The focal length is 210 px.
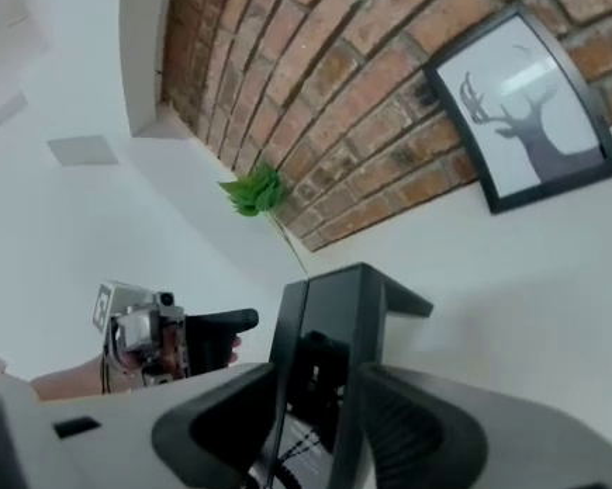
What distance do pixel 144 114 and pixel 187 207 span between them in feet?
1.056

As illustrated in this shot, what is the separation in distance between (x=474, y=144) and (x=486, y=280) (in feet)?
0.511

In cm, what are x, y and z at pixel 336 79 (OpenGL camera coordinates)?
(4.6, 26.2, -28.8)

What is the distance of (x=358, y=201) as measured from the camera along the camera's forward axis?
436 mm

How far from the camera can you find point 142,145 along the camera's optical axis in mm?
528

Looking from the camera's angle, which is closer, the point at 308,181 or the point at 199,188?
the point at 308,181

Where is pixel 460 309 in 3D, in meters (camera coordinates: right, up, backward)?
(0.182, -0.076, -0.207)

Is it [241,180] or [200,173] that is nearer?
[241,180]

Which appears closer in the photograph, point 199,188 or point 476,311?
point 476,311

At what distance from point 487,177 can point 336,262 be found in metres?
0.375

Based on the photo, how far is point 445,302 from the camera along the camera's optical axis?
0.755ft

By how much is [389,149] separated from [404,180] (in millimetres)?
61

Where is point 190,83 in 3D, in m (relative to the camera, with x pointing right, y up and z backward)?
(-0.304, 0.424, -0.451)

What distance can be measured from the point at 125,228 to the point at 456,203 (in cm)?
76.5

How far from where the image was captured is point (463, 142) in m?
0.197

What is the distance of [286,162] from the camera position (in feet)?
1.558

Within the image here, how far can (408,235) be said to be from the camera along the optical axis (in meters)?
0.348

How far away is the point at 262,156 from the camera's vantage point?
0.507 metres

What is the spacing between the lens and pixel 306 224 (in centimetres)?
59.5

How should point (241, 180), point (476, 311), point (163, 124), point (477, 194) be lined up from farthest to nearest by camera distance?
point (163, 124), point (241, 180), point (477, 194), point (476, 311)

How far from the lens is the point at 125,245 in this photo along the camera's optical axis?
1.617 feet

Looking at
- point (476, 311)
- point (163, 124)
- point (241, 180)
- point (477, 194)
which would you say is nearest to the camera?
point (476, 311)

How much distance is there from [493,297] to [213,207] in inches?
25.48
